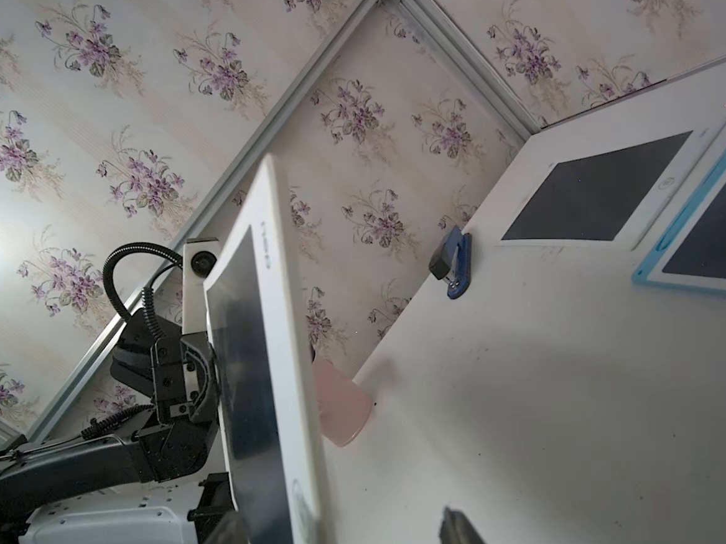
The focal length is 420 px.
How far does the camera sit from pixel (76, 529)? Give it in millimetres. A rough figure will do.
approx. 406 millimetres

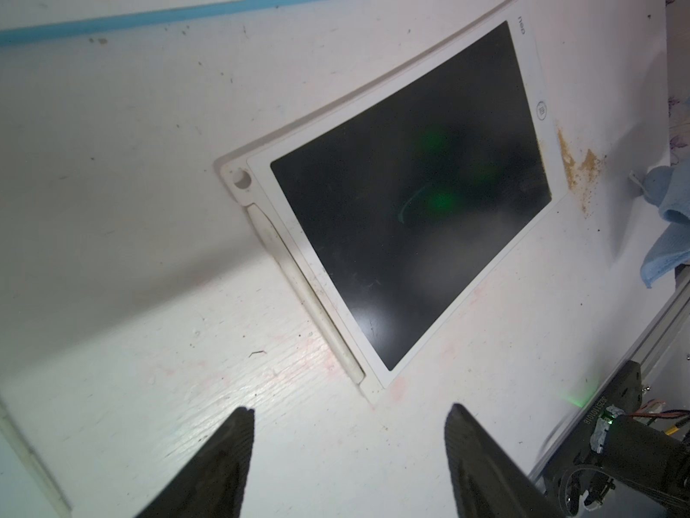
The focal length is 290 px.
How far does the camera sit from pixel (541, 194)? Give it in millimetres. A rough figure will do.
approx. 250 millimetres

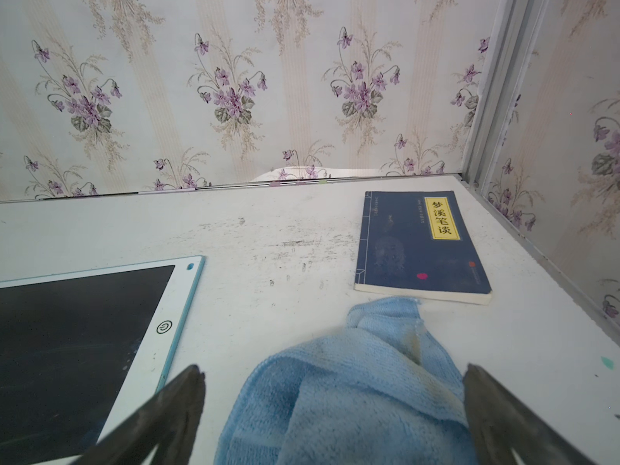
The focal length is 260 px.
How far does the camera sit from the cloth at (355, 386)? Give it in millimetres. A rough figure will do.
approx. 151 millimetres

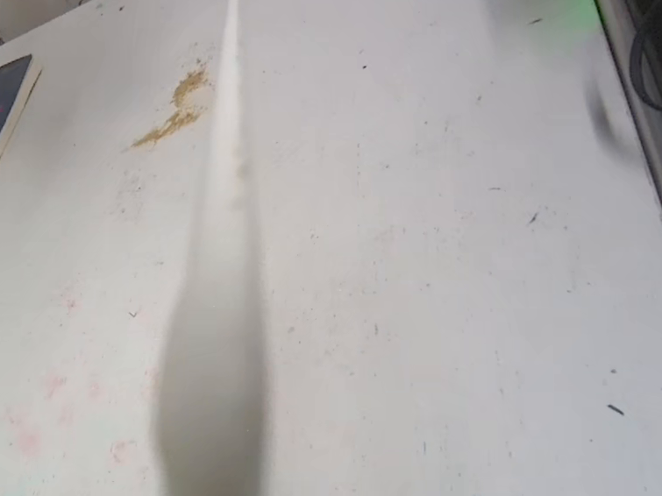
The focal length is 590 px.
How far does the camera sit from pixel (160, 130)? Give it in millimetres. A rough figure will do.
approx. 420 millimetres

